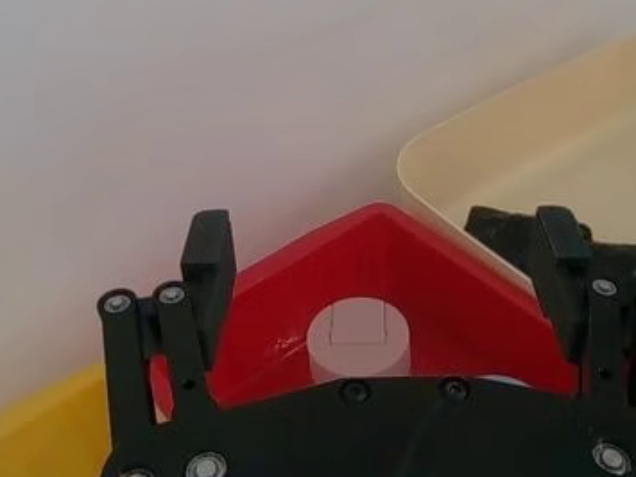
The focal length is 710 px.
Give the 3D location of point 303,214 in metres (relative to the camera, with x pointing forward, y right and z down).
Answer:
(0.483, -0.009, -0.017)

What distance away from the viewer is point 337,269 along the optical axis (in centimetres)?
43.9

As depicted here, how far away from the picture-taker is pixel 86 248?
390 millimetres

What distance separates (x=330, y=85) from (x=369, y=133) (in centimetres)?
5.6

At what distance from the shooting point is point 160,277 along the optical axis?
43.0 cm

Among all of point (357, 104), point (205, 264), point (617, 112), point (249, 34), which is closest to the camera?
point (205, 264)

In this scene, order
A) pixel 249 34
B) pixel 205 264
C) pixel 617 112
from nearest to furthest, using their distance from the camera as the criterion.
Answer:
1. pixel 205 264
2. pixel 249 34
3. pixel 617 112

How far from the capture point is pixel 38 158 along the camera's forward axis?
351mm

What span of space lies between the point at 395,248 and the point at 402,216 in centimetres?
2.1

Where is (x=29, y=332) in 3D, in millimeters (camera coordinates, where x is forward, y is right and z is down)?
(390, -151, 48)

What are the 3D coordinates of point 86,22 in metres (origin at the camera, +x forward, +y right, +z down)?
(0.333, -0.109, -0.102)

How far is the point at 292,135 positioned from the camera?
44.5 cm

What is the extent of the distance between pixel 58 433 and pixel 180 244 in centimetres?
12.2

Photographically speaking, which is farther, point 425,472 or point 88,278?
point 88,278

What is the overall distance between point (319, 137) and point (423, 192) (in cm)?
9.6

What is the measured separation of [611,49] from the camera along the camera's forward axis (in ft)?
1.933

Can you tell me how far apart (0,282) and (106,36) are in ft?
0.437

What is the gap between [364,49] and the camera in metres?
0.449

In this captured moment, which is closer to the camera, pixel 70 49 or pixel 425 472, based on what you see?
pixel 425 472

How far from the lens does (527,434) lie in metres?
0.109

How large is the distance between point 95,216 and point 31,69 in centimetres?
8.8

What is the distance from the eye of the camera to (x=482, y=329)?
40.2 centimetres
